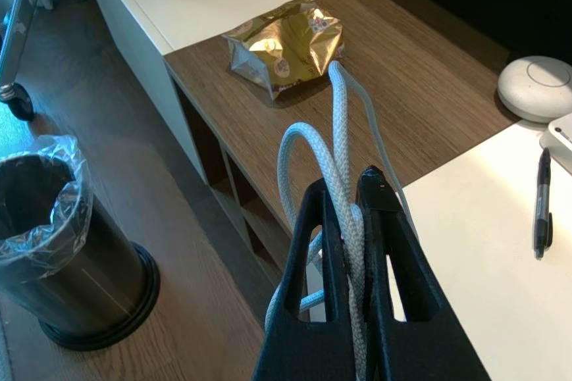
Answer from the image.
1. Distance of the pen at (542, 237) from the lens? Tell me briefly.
Seen from the camera, the pen at (542, 237) lies at a depth of 16.3in.
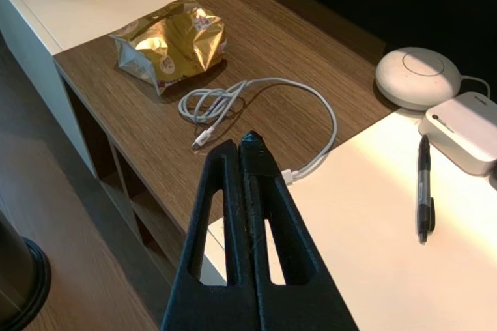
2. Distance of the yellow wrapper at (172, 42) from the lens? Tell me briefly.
Seen from the camera, the yellow wrapper at (172, 42) lies at a depth of 21.2in.
